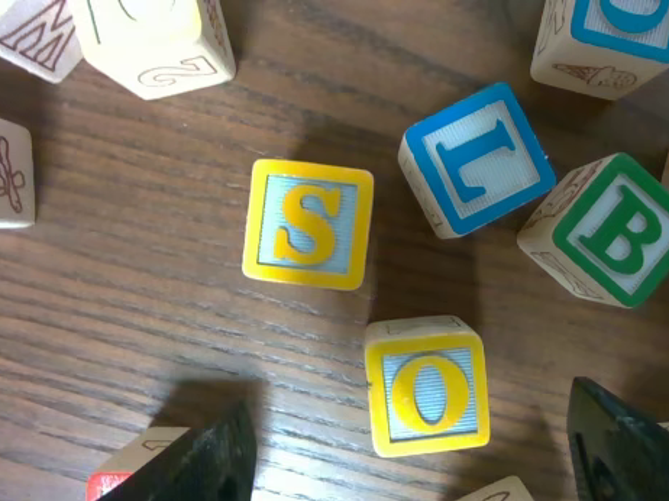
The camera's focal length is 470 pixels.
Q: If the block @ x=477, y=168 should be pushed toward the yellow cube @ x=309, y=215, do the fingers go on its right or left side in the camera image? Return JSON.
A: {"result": "right"}
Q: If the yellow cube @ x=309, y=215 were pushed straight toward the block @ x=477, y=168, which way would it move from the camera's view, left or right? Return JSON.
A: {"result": "right"}
